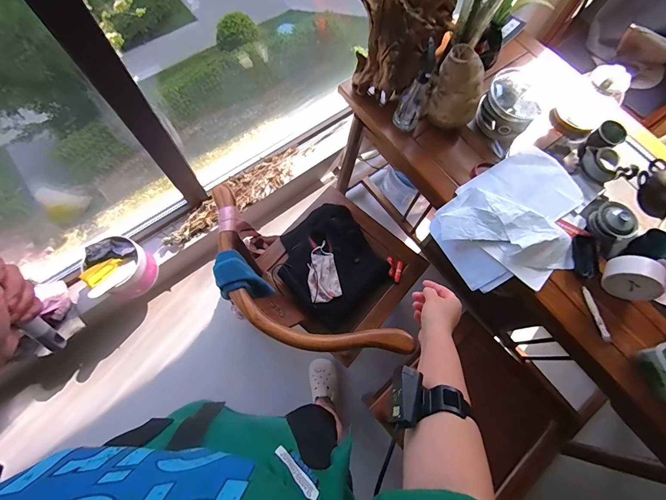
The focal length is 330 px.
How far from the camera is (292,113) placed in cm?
162.3

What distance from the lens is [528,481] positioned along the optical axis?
92.7 cm

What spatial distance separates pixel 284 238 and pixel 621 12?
5.362 feet

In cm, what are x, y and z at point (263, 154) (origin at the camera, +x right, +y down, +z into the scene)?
(-31.0, -42.8, 149.5)

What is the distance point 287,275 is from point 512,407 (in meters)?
0.978

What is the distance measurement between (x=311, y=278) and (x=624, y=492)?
54.24 inches

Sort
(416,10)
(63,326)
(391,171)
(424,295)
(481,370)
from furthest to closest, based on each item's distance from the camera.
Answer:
(391,171)
(481,370)
(63,326)
(416,10)
(424,295)

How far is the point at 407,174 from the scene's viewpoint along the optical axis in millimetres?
971

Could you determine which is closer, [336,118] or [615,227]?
[615,227]

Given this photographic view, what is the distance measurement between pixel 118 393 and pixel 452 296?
136.5 cm

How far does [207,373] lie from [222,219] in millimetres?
900

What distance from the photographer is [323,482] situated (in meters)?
0.401

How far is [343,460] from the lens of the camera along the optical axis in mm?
454

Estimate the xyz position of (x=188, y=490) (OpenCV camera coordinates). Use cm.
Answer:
(-10.1, 16.8, 23.5)

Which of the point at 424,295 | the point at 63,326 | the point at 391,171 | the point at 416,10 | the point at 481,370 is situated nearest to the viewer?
the point at 424,295

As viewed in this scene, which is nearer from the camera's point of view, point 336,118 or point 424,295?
point 424,295

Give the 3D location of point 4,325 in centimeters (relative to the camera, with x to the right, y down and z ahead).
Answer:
(-36.6, 8.4, 37.3)

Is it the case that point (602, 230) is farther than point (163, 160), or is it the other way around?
point (163, 160)

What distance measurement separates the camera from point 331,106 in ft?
5.198

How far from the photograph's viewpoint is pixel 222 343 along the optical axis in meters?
1.425

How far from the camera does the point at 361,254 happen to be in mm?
1068

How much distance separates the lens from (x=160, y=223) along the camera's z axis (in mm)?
1377

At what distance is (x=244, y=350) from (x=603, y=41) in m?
1.996
